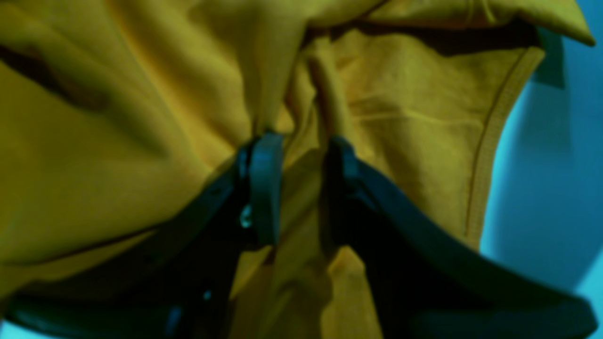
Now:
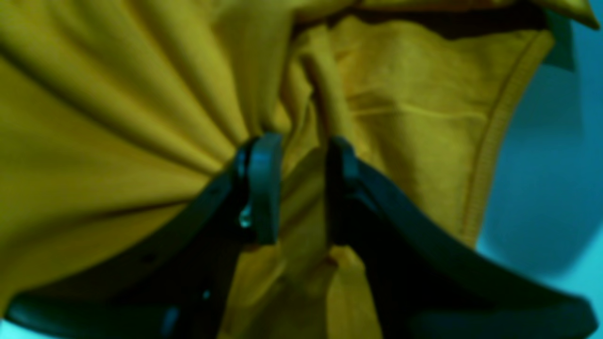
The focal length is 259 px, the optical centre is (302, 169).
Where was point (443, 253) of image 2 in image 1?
on the gripper
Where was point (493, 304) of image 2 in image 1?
on the gripper
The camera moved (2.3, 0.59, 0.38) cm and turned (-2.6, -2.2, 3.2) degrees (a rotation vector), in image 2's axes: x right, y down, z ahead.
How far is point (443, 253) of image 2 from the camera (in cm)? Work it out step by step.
Match in image 1: it moves with the camera, so can't triangulate
Depth by eye ≈ 5.7 cm
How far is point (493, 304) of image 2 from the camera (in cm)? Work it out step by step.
Match in image 1: it moves with the camera, so can't triangulate
Depth by eye ≈ 4.6 cm
